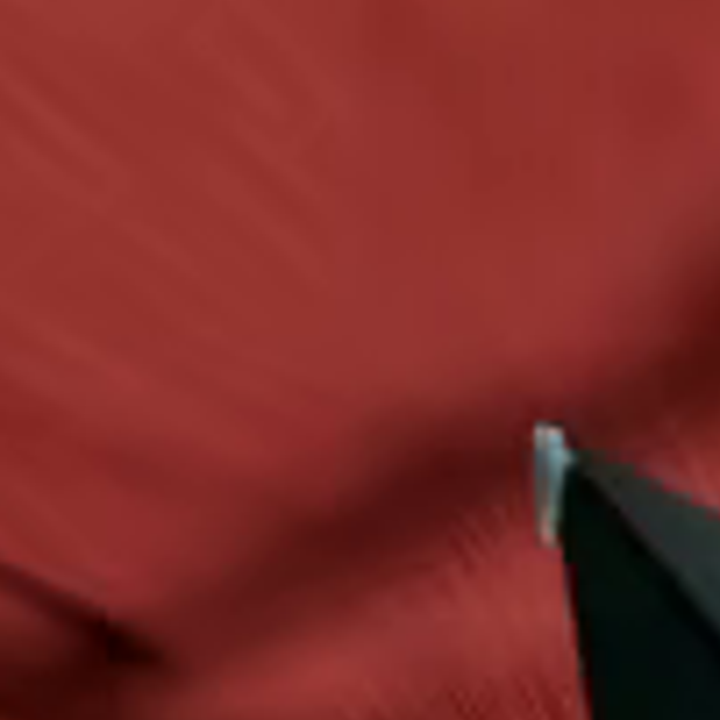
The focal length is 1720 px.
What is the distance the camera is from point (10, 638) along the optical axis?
12.38 inches

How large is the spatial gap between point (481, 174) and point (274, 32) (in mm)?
52

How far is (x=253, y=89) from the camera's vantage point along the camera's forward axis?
310mm

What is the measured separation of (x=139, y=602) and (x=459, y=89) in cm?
11.5

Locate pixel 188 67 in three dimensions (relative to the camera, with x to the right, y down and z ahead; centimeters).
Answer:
(-3.0, -5.2, 30.4)

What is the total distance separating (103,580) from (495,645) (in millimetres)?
87

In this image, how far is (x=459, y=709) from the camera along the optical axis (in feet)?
1.18

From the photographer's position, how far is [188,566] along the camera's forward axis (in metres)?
0.33

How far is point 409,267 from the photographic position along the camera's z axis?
0.33 m

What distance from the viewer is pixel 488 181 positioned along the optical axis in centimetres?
33.5

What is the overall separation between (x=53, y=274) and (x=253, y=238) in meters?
0.04

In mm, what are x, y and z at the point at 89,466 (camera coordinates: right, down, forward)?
(-50, 20, 314)

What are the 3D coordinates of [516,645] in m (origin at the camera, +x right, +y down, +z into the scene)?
(0.032, 0.058, 0.362)

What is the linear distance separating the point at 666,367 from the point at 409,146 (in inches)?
3.02

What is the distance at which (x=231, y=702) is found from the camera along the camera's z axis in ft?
1.11

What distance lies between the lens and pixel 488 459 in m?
0.35

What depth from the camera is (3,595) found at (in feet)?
1.02

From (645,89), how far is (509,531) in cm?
9.3
